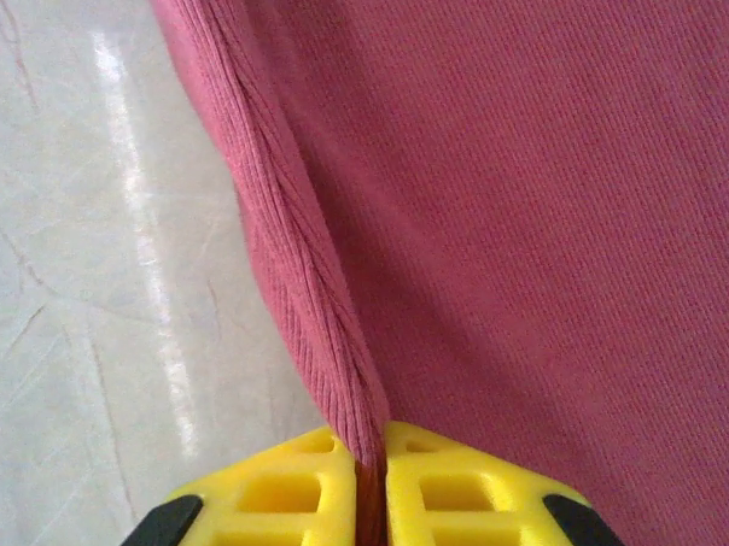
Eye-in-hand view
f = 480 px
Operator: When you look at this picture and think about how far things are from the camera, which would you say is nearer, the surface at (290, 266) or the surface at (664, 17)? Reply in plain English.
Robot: The surface at (290, 266), I think.
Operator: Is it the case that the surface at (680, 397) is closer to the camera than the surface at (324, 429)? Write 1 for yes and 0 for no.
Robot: 0
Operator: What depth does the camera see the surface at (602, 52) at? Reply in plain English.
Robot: The camera is 118 mm from the surface at (602, 52).
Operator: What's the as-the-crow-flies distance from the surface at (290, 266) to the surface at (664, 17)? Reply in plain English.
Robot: approx 117 mm
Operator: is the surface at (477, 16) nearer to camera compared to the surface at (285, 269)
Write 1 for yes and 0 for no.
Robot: 0
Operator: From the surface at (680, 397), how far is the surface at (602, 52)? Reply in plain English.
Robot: I get 91 mm.
